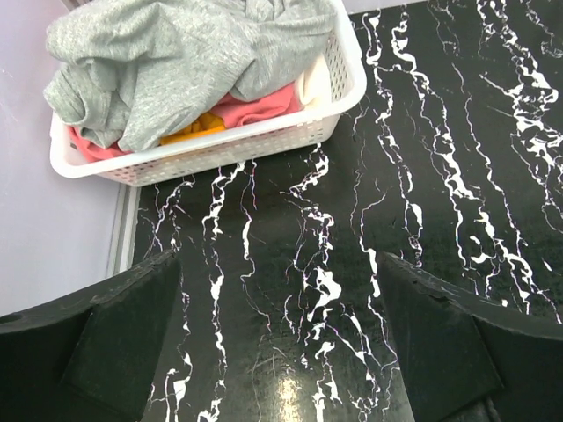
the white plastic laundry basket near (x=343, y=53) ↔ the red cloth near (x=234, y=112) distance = 13.5 centimeters.
